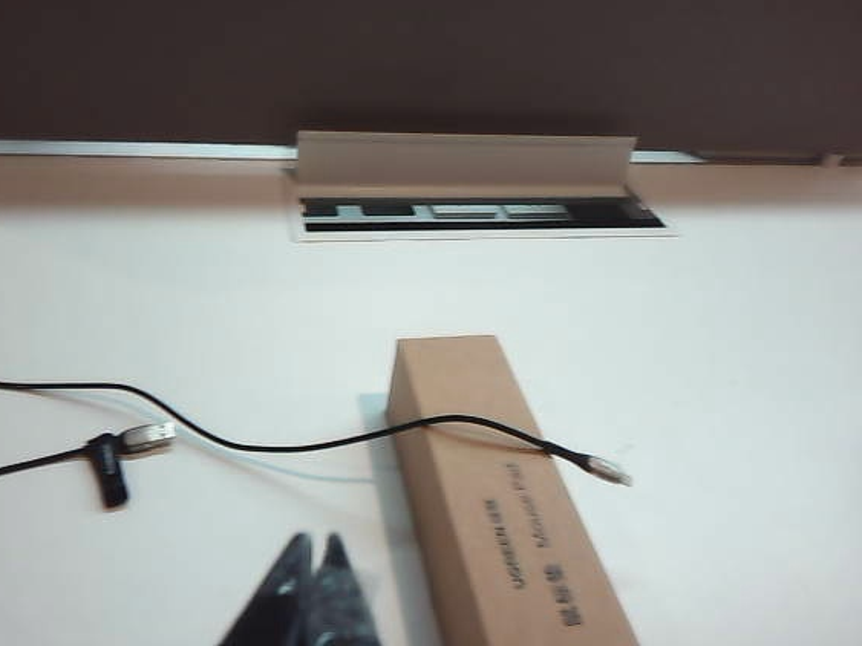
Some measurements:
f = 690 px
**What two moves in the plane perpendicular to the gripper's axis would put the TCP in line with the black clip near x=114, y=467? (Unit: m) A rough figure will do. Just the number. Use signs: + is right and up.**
(-0.15, -0.21)

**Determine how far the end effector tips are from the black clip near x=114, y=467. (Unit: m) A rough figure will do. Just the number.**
0.34

